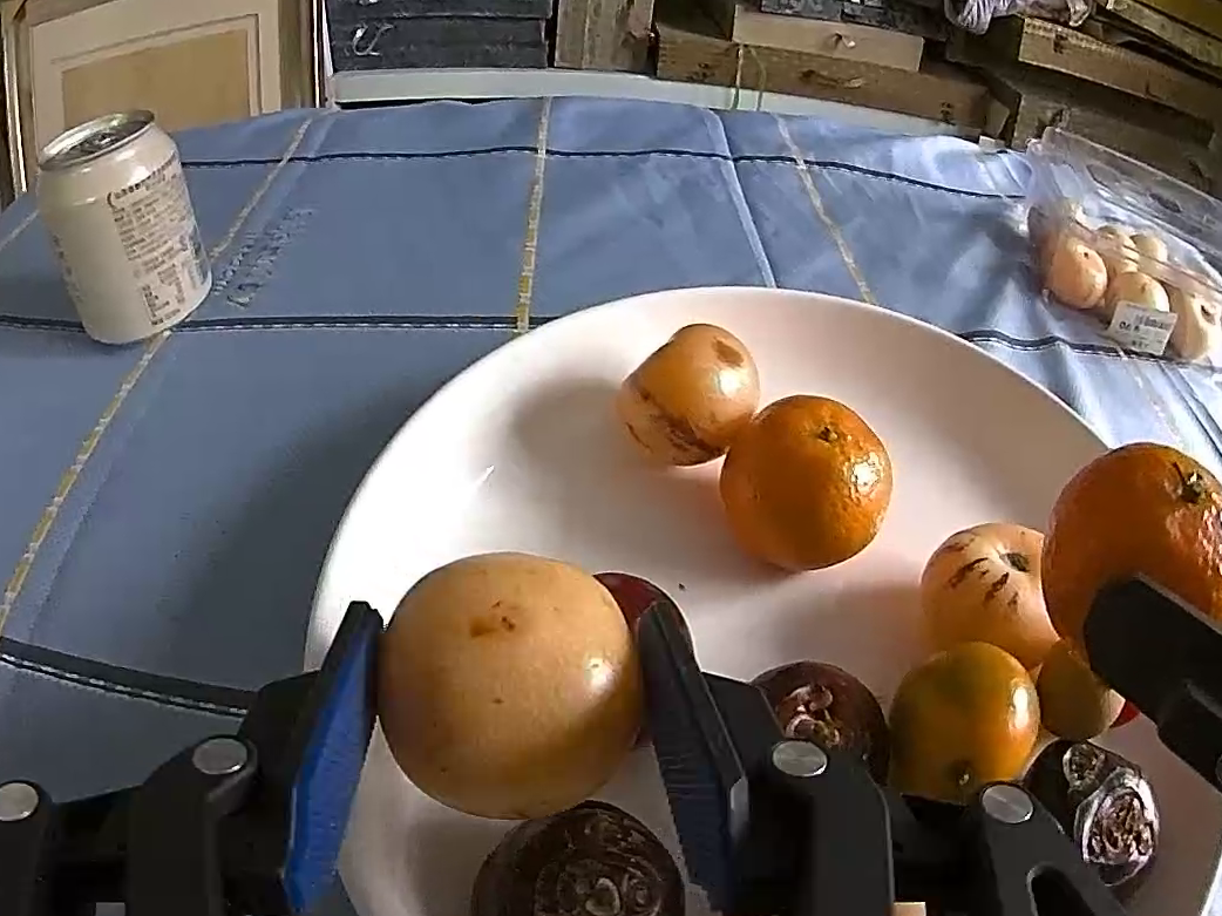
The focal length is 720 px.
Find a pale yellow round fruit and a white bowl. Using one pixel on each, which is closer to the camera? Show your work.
Pale yellow round fruit: at (511, 700), depth ≈ 9.7 cm
White bowl: at (518, 456), depth ≈ 20.9 cm
Compare the depths: 9.7 < 20.9
Closer to the camera: pale yellow round fruit
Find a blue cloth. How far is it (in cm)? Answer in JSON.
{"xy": [42, 551], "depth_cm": 20.4}
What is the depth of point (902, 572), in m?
0.19
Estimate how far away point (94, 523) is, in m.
0.21
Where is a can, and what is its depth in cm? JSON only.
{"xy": [114, 197], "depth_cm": 23.4}
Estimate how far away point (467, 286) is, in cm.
30.2
